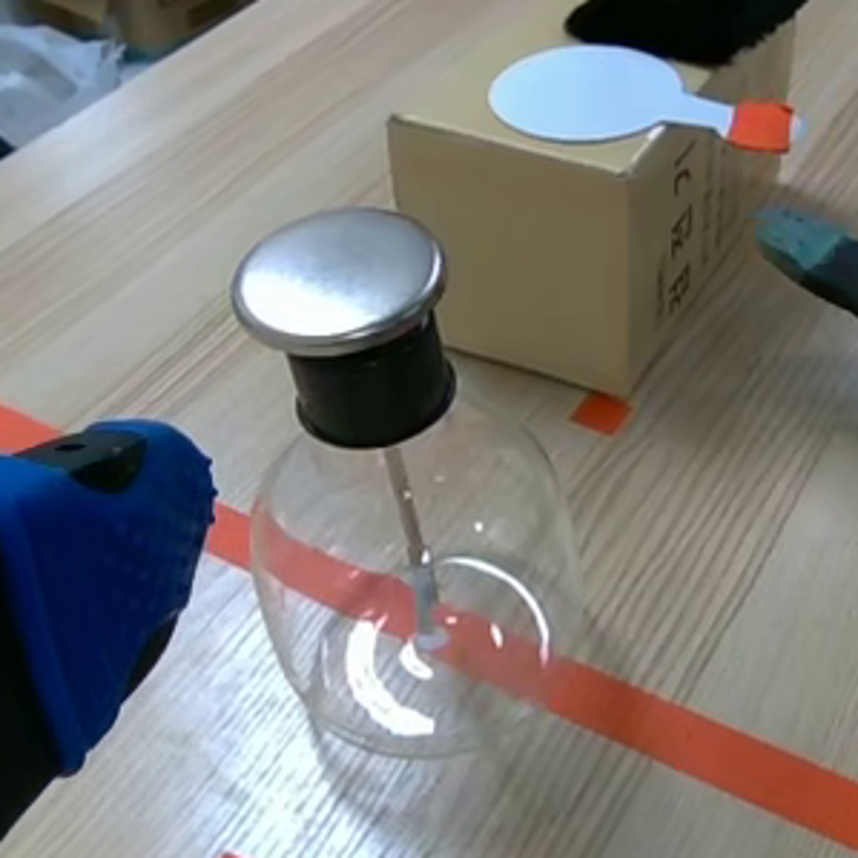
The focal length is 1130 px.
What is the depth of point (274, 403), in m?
0.451
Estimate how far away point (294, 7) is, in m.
0.717
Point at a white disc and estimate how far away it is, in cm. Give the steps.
Position in the image: (581, 93)
Endpoints: (492, 94), (681, 94)
Apparent size = 681 - 492 = 189 px
Real size ~ 6.8 cm
Distance = focal length * real size / apparent size = 1130 * 6.8 / 189 = 40.7 cm
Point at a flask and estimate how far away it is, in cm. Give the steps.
Position in the image: (417, 561)
Endpoints: (253, 513), (539, 449)
Apparent size = sqrt((539 - 253)**2 + (513 - 449)**2) = 293 px
Real size ~ 8.0 cm
Distance = focal length * real size / apparent size = 1130 * 8.0 / 293 = 30.9 cm
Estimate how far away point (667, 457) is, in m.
0.418
